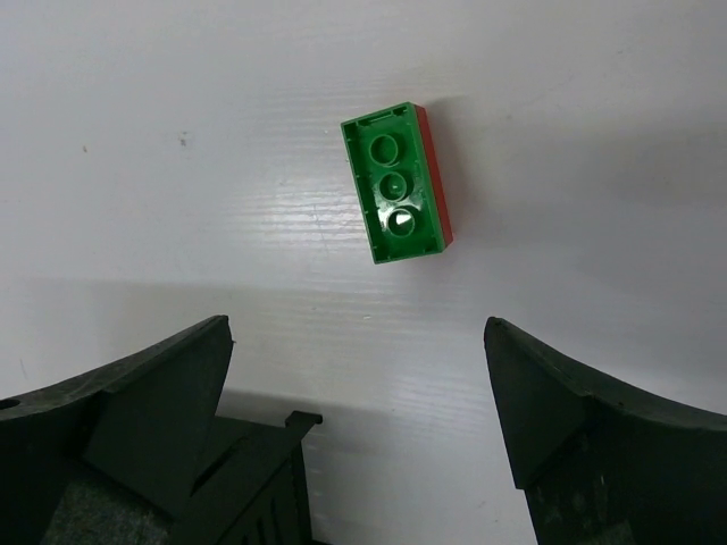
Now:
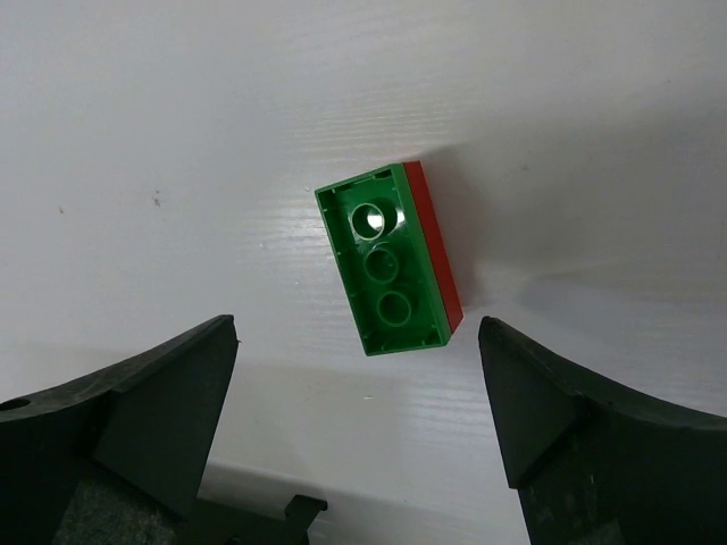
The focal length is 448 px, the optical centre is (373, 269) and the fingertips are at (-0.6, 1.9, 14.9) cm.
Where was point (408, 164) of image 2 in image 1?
[418, 107]
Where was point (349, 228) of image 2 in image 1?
[367, 156]
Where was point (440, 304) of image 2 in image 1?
[438, 222]
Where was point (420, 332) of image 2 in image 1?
[422, 242]
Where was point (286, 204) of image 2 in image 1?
[306, 144]
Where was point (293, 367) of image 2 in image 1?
[301, 291]
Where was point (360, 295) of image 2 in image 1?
[373, 212]
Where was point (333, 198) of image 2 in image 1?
[355, 130]
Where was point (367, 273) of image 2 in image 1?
[380, 193]
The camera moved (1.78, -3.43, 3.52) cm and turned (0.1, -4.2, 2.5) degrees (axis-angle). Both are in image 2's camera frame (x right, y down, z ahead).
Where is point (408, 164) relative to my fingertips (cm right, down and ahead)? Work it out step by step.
Same point in image 1: (418, 107)
Lens distortion: small
Without the rotation = (418, 107) rotated by (-0.1, 4.2, -2.5) degrees = (444, 104)
Disparity in y = 104 - 164 = -60 px
Pixels from centre = 104 - 269 = -165 px
Depth = (focal length · move down - pixels from centre · move ahead) / disparity = (448 · (-3.43) - (-165) · 3.52) / (-60) = (-1536.64 - (-580.8)) / (-60) = -955.84 / (-60) = 15.9 cm
Right of the camera = (x - centre x) · depth / focal length = (408 - 373) · 15.9 / 448 = 1.2 cm
Down from the camera = (y - centre y) · depth / focal length = (164 - 269) · 15.9 / 448 = -3.7 cm
From the fingertips = (right, down, depth) - fingertips = (1.2, -3.7, 15.9) - (-0.6, 1.9, 14.9) = (1.8, -5.6, 1.0) cm
If I closed now, would that point be between the fingertips? no
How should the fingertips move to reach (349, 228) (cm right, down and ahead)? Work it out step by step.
Same point in image 1: (367, 156)
Lens distortion: small
Without the rotation = (367, 156) rotated by (-0.1, 4.2, -2.5) degrees = (395, 156)
Disparity in y = 156 - 228 = -72 px
Pixels from centre = 156 - 269 = -113 px
Depth = (focal length · move down - pixels from centre · move ahead) / disparity = (448 · (-3.43) - (-113) · 3.52) / (-72) = (-1536.64 - (-397.76)) / (-72) = -1138.88 / (-72) = 15.8 cm
Right of the camera = (x - centre x) · depth / focal length = (349 - 373) · 15.8 / 448 = -0.8 cm
Down from the camera = (y - centre y) · depth / focal length = (228 - 269) · 15.8 / 448 = -1.4 cm
From the fingertips = (right, down, depth) - fingertips = (-0.8, -1.4, 15.8) - (-0.6, 1.9, 14.9) = (-0.2, -3.3, 0.9) cm
If I closed now, would that point be between the fingertips? no
